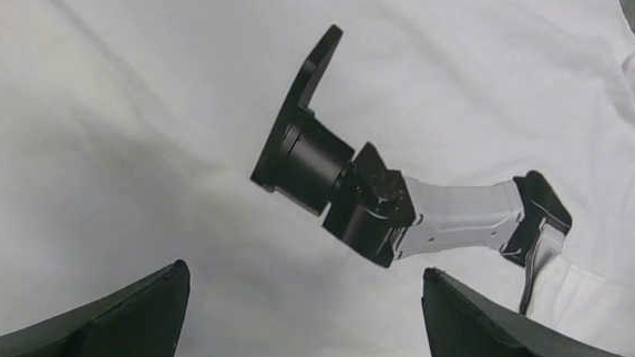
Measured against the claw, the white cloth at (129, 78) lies left.
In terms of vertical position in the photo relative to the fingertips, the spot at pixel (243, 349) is further down.
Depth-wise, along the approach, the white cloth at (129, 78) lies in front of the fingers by 66 mm.
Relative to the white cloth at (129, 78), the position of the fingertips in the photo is lower.
